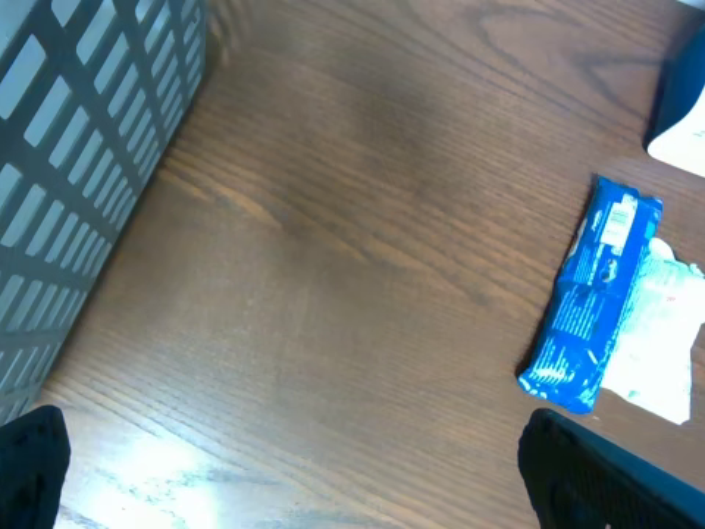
**Say whether the blue packet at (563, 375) is left of the gripper.**
No

**How far is the blue packet beyond where the jaws currently end, along the gripper axis? Roughly is fine. Tell me briefly.**
Around 9 inches to go.

